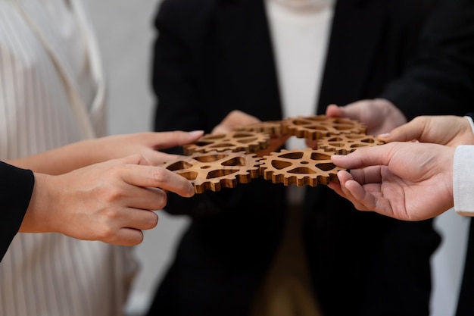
the interlocking wooden gear near (216, 169) length = 8.8 centimetres
